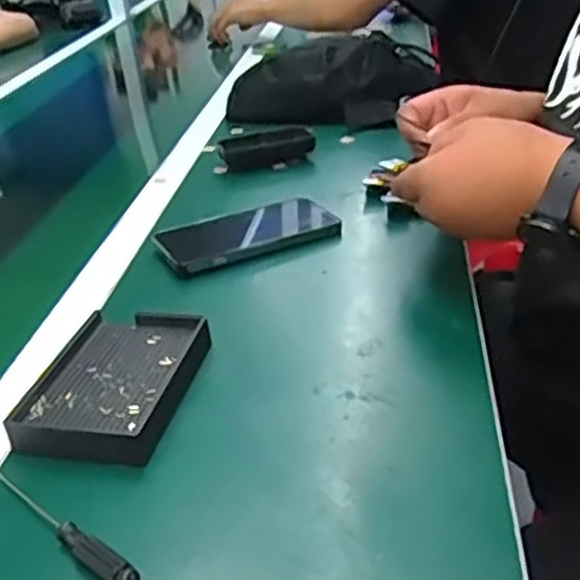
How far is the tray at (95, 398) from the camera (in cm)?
48.3
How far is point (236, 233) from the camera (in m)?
0.658
